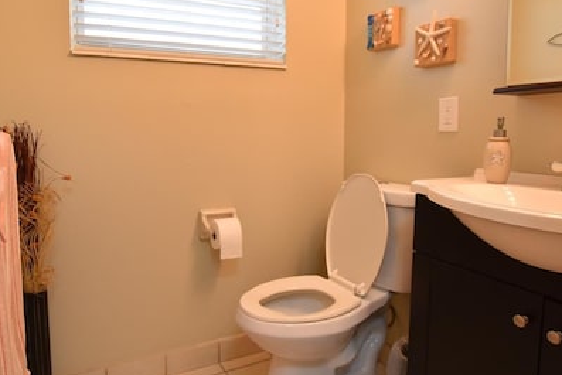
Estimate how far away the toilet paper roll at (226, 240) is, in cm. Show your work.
Edge pixels: (226, 217), (226, 260)
Real size ≈ 18.6 cm
Size in the image = 260 - 217 = 43 px
Focal length ≈ 380 px
Distance from the camera = focal length · real size / size in the image = 380 · 18.6 / 43 = 164.4 cm
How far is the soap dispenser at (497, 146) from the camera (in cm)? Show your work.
Edge pixels: (503, 117), (494, 183)
Real size ≈ 21.0 cm
Size in the image = √((503 - 494)² + (183 - 117)²) = 67 px
Distance from the camera = focal length · real size / size in the image = 380 · 21.0 / 67 = 119.1 cm
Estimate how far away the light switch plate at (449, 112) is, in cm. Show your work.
Edge pixels: (448, 96), (448, 132)
Real size ≈ 13.7 cm
Size in the image = 132 - 96 = 36 px
Distance from the camera = focal length · real size / size in the image = 380 · 13.7 / 36 = 144.6 cm
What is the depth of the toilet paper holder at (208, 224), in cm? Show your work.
Edge pixels: (198, 217), (237, 217)
Real size ≈ 18.0 cm
Size in the image = 237 - 198 = 39 px
Distance from the camera = focal length · real size / size in the image = 380 · 18.0 / 39 = 175.4 cm
